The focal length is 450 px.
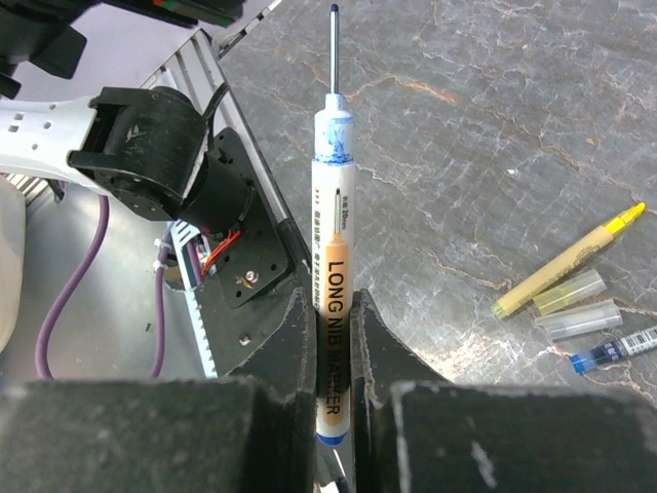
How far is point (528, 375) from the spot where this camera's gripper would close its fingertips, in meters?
0.166

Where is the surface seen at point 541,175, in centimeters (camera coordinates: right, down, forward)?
(14.3, -4.8, 29.1)

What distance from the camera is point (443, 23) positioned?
15.00 inches

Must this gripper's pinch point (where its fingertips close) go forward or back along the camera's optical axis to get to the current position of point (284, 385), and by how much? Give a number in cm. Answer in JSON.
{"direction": "back", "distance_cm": 7.5}

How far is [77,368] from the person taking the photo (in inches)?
18.66

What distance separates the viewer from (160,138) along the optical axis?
31.0cm

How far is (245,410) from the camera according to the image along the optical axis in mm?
34

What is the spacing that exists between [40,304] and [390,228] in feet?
1.530

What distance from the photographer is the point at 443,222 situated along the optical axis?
1.038 feet

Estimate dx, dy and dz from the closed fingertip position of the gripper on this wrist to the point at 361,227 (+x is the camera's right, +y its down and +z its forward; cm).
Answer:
(2.4, -3.2, 20.3)

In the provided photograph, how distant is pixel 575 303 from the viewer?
0.253 m

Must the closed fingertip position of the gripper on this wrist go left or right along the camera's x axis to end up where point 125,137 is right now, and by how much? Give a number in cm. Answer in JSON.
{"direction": "left", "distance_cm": 14.1}

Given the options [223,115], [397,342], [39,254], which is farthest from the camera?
[39,254]

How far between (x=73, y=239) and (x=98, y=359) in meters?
0.186

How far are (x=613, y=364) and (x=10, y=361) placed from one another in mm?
628

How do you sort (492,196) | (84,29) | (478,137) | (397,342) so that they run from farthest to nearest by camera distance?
(84,29)
(478,137)
(492,196)
(397,342)

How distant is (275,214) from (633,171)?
27.4cm

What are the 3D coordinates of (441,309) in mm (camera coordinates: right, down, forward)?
(76, 42, 296)

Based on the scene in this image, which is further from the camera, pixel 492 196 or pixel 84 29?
pixel 84 29

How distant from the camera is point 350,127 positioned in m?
0.105

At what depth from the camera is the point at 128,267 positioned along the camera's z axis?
49.0 centimetres

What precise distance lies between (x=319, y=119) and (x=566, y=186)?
23.5 centimetres

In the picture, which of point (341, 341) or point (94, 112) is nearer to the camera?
point (341, 341)

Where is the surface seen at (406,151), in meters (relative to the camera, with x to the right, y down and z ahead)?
(0.063, -0.076, 0.356)

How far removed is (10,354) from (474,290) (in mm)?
560

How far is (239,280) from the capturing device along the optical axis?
1.262 feet

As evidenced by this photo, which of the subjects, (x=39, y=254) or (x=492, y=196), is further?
(x=39, y=254)
